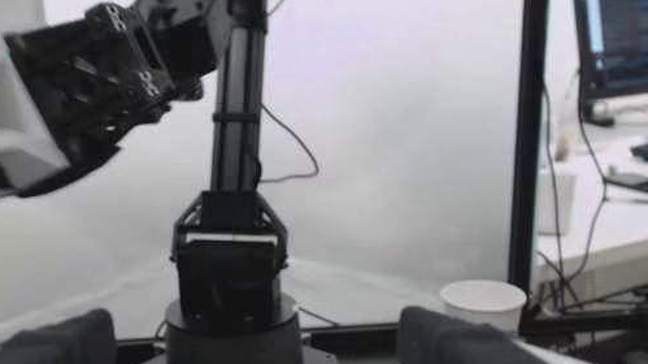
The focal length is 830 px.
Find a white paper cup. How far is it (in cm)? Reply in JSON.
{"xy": [483, 304], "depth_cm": 75.1}
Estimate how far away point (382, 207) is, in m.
0.957
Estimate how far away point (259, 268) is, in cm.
66.5
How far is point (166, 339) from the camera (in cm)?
71.2
